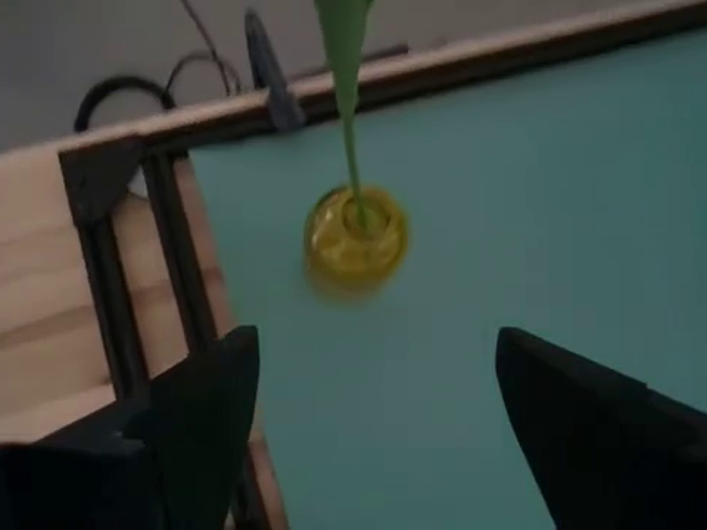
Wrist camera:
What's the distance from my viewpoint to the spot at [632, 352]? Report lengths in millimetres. Around 382 millimetres.
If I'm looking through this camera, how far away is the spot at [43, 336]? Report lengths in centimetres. Roughly 33.9 centimetres.
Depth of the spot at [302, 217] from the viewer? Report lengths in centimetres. 37.3 centimetres or so.
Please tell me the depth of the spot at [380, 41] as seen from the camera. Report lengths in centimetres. About 143.4 centimetres.
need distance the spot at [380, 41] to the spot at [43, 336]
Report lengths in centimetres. The distance is about 134.6 centimetres.
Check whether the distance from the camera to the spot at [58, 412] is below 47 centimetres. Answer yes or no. Yes.
